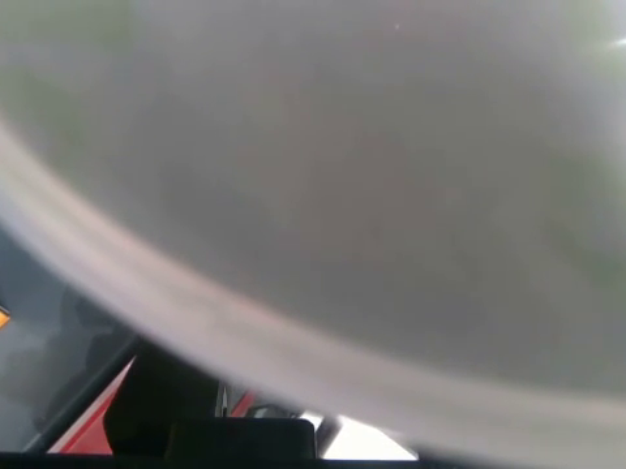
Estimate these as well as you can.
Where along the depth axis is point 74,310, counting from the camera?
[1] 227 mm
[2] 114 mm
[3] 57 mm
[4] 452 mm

1

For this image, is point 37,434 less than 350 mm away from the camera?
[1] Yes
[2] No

1

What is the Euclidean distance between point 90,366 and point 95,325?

23 mm

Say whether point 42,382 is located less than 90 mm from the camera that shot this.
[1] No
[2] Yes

1

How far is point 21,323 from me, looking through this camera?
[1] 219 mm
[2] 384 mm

1

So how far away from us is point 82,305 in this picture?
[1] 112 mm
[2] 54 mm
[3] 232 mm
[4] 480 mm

3

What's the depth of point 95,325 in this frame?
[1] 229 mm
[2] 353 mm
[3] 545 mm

1

